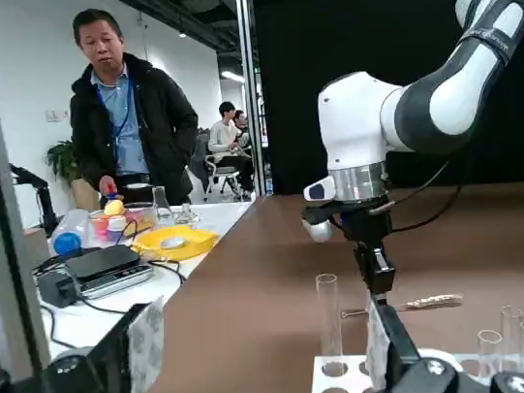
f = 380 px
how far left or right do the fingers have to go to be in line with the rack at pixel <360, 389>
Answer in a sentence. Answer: The side-to-side move that centers the gripper on the rack at pixel <360, 389> is 66 millimetres to the right.
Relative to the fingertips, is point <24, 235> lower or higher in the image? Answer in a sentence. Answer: Point <24, 235> is higher in the image.
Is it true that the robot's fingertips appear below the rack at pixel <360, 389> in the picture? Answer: No.
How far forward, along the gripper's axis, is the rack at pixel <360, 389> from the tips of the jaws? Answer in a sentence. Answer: The remaining forward travel before the fingers are even with the rack at pixel <360, 389> is 129 millimetres.
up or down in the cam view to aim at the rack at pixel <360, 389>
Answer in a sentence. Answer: For the fingers to point right at the rack at pixel <360, 389>, the wrist-cam view says move down.
